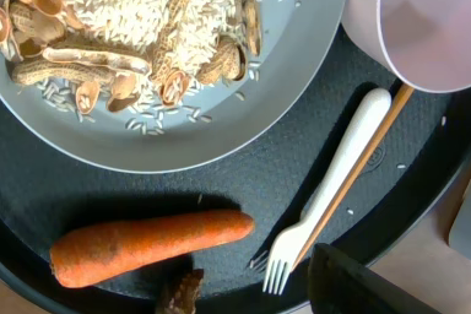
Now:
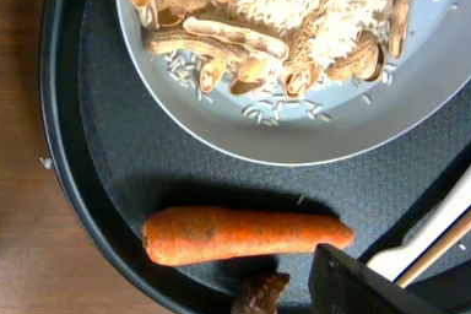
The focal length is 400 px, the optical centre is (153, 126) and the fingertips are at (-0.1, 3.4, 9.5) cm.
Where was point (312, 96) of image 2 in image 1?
[189, 101]
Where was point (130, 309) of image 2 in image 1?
out of view
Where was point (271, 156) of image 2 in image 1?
[163, 163]
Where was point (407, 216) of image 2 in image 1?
[300, 194]
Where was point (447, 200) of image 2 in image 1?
[329, 173]
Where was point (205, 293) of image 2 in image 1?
[128, 303]
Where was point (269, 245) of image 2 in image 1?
[174, 248]
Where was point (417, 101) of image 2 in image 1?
[285, 90]
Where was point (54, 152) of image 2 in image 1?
out of view
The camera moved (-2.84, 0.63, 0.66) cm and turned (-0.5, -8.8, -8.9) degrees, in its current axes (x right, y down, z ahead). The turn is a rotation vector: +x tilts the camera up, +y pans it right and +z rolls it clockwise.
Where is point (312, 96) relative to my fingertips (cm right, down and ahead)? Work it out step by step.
Match in image 1: (189, 101)
Lens distortion: small
With the camera's turn undone = (189, 101) rotated by (0.5, 8.8, 8.9) degrees = (256, 108)
Parallax in x = 256 - 312 = -56 px
Pixels from centre = 256 - 153 = 103 px
Depth = (focal length · move right - pixels from centre · move ahead) / parallax = (400 · (-2.84) - 103 · 0.66) / (-56) = (-1136 - 67.98) / (-56) = -1203.98 / (-56) = 21.5 cm
Right of the camera = (x - centre x) · depth / focal length = (312 - 153) · 21.5 / 400 = 8.5 cm
Down from the camera = (y - centre y) · depth / focal length = (96 - 126) · 21.5 / 400 = -1.6 cm
From the fingertips = (right, down, depth) - fingertips = (8.5, -1.6, 21.5) - (-0.1, 3.4, 9.5) = (8.6, -5.0, 12.0) cm
Between the fingers? no
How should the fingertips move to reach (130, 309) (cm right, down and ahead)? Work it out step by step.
Match in image 1: out of view, so can't triangulate
Depth ≈ 27.5 cm
Right of the camera = (x - centre x) · depth / focal length = (130 - 153) · 27.5 / 400 = -1.6 cm
Down from the camera = (y - centre y) · depth / focal length = (309 - 126) · 27.5 / 400 = 12.6 cm
From the fingertips = (right, down, depth) - fingertips = (-1.6, 12.6, 27.5) - (-0.1, 3.4, 9.5) = (-1.5, 9.2, 18.0) cm
Between the fingers? no
